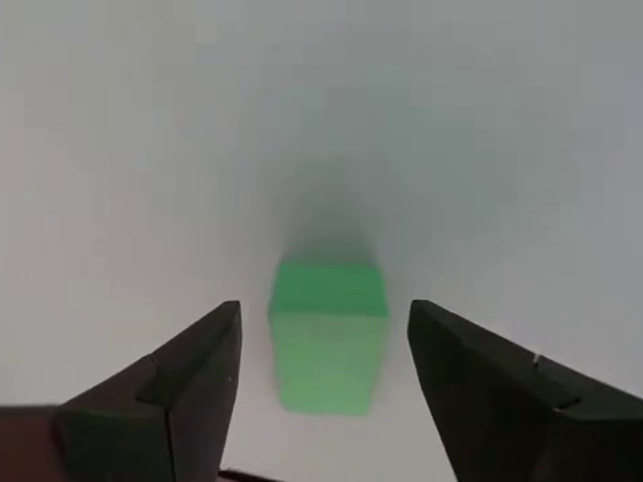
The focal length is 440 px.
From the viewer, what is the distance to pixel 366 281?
129mm

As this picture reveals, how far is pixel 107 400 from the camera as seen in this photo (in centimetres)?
5.6

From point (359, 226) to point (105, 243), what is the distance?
0.268 ft

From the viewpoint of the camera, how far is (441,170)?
0.401ft

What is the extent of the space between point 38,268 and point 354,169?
4.38 inches

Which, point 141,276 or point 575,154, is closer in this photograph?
point 575,154

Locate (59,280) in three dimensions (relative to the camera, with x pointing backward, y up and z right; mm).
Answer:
(-142, -14, -90)

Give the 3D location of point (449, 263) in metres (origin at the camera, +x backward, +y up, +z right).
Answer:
(-0.134, -0.007, 0.038)

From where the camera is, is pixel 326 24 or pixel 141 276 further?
pixel 141 276

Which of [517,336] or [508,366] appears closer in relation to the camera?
[508,366]

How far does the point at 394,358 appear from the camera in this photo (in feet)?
0.492

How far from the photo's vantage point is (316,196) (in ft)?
0.415

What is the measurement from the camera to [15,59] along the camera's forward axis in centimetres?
11.2

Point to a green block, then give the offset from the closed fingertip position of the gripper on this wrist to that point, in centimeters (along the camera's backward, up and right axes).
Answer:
(324, 336), offset (-1.1, -0.7, 0.0)

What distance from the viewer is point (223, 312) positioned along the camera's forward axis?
0.096 metres

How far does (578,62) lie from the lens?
0.109m

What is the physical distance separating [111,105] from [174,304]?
6.7cm
